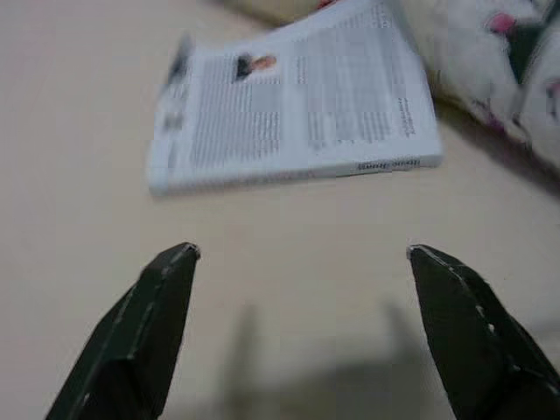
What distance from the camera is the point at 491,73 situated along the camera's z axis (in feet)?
0.65

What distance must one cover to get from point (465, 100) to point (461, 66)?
20 mm

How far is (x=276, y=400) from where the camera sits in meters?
0.17

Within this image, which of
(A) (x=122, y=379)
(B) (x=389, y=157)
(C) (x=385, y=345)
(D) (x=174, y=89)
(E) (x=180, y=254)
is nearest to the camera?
(A) (x=122, y=379)

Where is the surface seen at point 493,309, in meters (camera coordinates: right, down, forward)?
(0.043, 0.021, 0.073)

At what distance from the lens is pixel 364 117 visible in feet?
0.84

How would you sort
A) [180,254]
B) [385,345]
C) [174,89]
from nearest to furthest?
1. [180,254]
2. [385,345]
3. [174,89]

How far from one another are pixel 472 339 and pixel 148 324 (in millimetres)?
67

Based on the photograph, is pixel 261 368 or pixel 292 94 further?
pixel 292 94

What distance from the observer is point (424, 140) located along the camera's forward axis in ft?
0.78

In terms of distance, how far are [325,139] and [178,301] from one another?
18.8cm

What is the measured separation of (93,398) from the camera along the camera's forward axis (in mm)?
59

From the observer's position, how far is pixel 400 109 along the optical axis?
0.25 metres

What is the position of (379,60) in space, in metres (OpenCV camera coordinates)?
(0.074, -0.113, 0.273)

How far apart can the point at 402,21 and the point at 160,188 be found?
0.680 ft

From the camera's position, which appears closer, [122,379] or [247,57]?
[122,379]

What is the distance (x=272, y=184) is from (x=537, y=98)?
15.8cm

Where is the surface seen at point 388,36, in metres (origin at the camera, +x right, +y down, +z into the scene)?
(0.079, -0.129, 0.267)

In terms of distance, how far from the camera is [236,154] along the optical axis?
258 mm

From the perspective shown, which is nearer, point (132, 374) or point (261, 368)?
point (132, 374)

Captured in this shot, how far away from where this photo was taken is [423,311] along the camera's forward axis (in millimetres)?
99

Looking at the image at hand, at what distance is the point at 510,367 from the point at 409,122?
208 millimetres

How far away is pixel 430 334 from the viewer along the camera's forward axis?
0.308 feet
